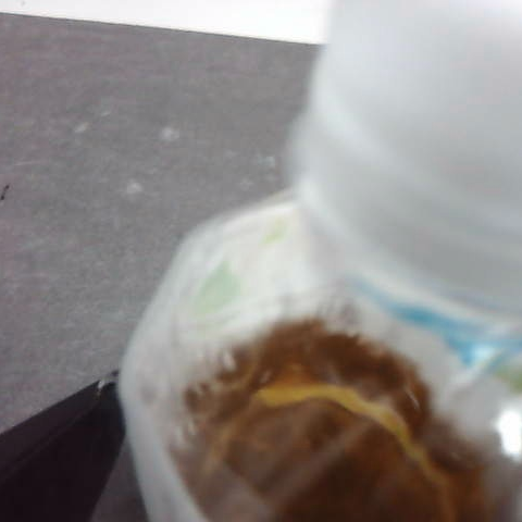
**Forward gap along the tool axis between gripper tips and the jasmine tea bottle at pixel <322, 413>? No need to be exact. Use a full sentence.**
The remaining forward travel before the fingers are even with the jasmine tea bottle at pixel <322, 413> is 2 inches.

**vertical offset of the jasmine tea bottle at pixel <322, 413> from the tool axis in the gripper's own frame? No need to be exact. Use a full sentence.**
The up/down offset of the jasmine tea bottle at pixel <322, 413> from the tool axis, in the tool frame, is 2 inches down.

